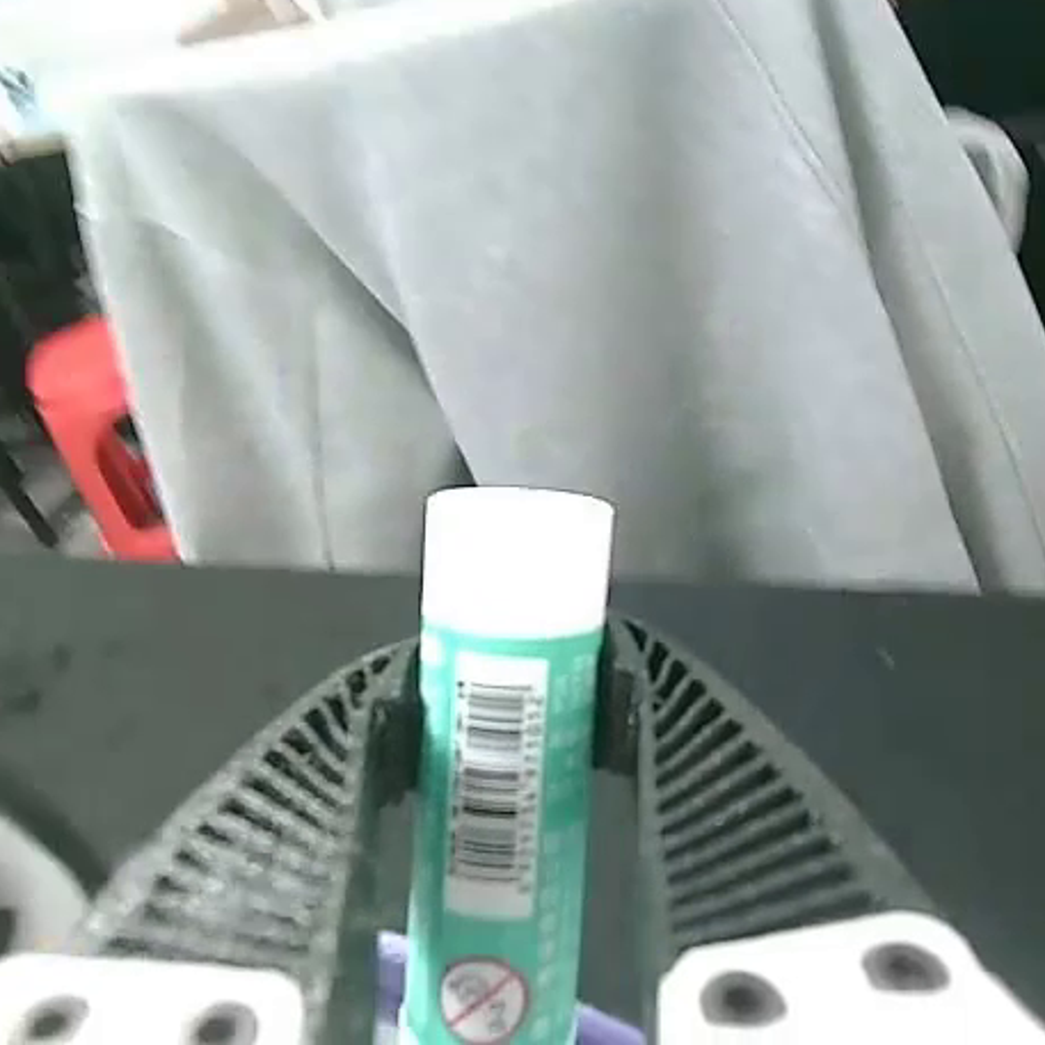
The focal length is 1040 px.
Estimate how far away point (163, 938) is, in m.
0.084
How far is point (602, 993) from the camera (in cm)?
35.3
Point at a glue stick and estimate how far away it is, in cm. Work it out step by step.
Location: (513, 552)
Edges: (422, 763), (591, 774)
Apparent span = √((591 − 422)² + (774 − 763)²) = 169 px
True span ≈ 2.1 cm
Distance from the camera = focal length × true span ÷ apparent span = 1040 × 2.1 ÷ 169 = 12.9 cm
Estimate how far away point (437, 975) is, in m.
0.129
